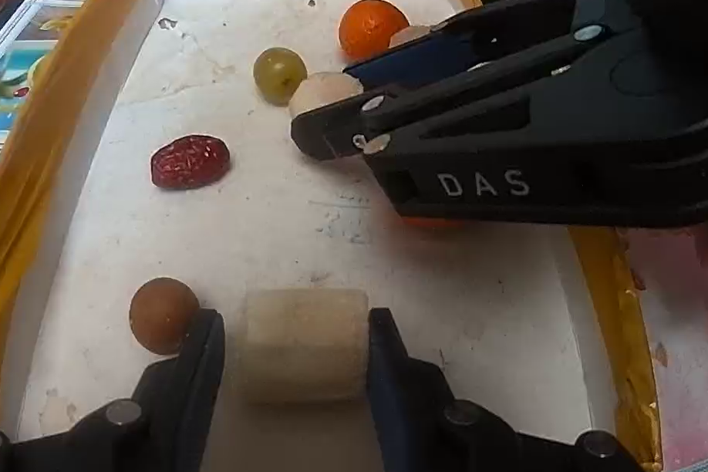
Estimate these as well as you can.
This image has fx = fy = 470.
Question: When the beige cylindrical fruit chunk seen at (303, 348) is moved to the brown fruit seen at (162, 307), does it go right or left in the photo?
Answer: left

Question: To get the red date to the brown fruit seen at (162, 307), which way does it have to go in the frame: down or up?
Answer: down

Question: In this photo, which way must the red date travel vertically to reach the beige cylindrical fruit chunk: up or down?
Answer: down

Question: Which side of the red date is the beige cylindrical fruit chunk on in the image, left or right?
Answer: right

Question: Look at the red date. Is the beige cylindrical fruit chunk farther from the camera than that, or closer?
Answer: closer

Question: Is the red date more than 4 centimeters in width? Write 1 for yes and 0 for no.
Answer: 0

